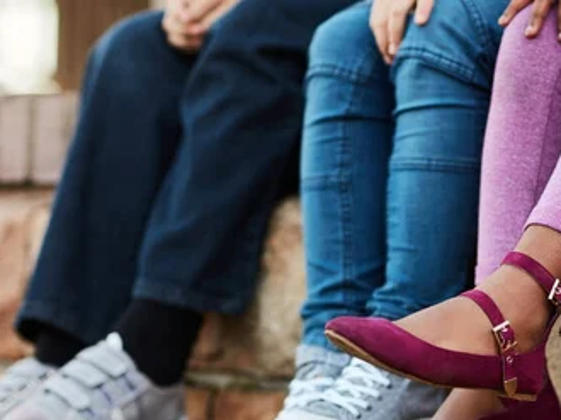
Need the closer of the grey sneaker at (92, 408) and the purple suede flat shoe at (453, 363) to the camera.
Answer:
The purple suede flat shoe is closer.
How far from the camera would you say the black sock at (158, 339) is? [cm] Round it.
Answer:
It's about 206 centimetres away.
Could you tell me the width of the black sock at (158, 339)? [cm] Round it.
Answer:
Around 9 centimetres across.
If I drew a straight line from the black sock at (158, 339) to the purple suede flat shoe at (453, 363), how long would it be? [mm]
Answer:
That's roughly 549 millimetres.
